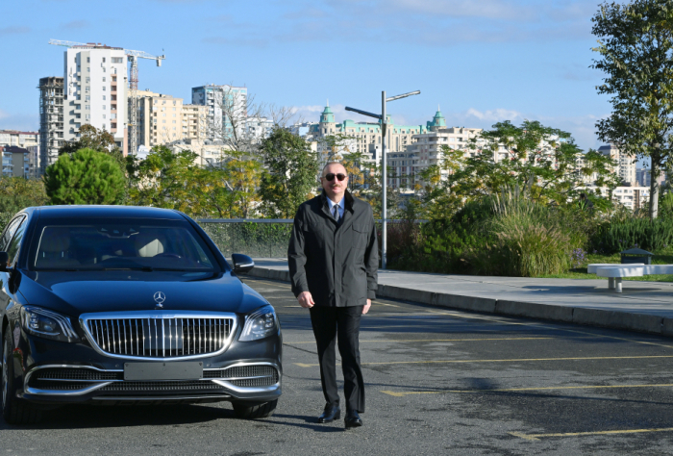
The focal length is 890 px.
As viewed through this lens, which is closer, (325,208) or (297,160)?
(325,208)

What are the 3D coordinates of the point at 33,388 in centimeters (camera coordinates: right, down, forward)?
(-192, 101, 563)

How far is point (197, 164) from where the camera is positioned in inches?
1766

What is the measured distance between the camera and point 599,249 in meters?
25.8

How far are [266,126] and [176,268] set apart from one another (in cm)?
4723

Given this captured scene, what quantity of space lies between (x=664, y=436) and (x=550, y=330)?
647 cm

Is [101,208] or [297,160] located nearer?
[101,208]

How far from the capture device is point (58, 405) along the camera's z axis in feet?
18.9

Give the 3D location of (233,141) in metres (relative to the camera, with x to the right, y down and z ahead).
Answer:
(-6.33, -5.27, 54.44)

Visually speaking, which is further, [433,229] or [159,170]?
[159,170]

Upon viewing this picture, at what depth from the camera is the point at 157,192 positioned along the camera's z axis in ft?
146

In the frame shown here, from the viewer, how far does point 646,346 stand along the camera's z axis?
10.5 m

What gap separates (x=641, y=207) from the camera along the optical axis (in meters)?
33.2

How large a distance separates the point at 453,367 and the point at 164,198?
37023 mm

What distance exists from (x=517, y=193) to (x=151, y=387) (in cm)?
1855

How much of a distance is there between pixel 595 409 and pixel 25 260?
14.7 feet

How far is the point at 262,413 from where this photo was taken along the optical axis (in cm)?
633

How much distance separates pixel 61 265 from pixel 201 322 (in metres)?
1.59

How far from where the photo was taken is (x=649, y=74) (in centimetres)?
2923

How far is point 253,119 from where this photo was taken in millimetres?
54500

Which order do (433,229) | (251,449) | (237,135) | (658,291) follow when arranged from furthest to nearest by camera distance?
(237,135) → (433,229) → (658,291) → (251,449)

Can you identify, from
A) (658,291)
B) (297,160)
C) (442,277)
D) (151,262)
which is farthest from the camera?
(297,160)

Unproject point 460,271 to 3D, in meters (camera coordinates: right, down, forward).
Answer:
(3.20, 1.13, 23.05)
